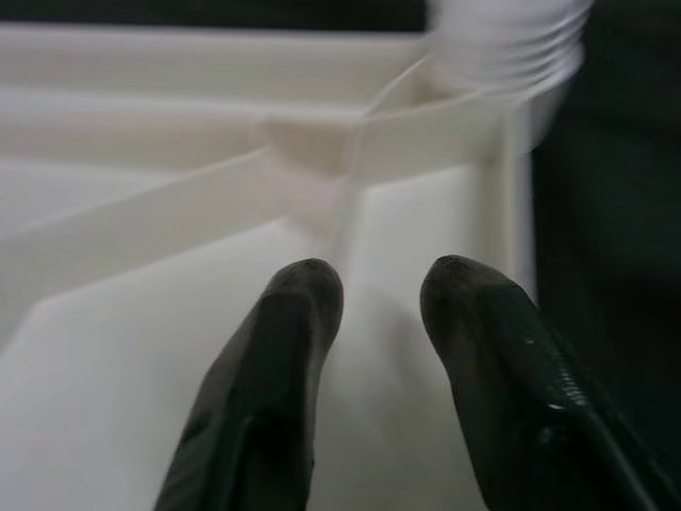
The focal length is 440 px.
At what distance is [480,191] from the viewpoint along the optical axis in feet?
0.562

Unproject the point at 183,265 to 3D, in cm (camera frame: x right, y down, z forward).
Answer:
(-6.4, 0.6, 16.6)

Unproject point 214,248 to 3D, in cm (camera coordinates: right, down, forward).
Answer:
(-5.2, -0.1, 16.8)

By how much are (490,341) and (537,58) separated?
140mm

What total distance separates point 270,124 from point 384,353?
122mm

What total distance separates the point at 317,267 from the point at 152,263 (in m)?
0.104

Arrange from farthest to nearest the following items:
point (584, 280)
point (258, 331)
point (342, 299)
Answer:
point (584, 280)
point (342, 299)
point (258, 331)

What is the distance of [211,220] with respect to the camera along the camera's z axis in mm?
168

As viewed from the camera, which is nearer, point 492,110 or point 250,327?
point 250,327

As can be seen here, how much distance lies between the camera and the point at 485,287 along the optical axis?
0.242 ft

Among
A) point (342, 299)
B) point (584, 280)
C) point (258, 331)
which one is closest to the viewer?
point (258, 331)

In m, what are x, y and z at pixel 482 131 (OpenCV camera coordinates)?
(0.056, -0.050, 0.178)

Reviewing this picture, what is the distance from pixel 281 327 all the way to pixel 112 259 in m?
0.127

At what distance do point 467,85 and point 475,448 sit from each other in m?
0.147

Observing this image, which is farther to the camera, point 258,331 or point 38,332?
point 38,332

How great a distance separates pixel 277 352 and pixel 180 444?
0.73 inches

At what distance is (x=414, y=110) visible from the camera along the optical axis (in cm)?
17.2

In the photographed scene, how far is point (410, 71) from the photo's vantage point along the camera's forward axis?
0.177 meters

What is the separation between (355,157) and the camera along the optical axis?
6.78 inches

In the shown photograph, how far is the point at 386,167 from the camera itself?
174 millimetres

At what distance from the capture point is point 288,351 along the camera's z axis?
65 millimetres

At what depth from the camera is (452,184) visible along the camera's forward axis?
0.173 m

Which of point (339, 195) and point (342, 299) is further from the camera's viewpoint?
point (339, 195)
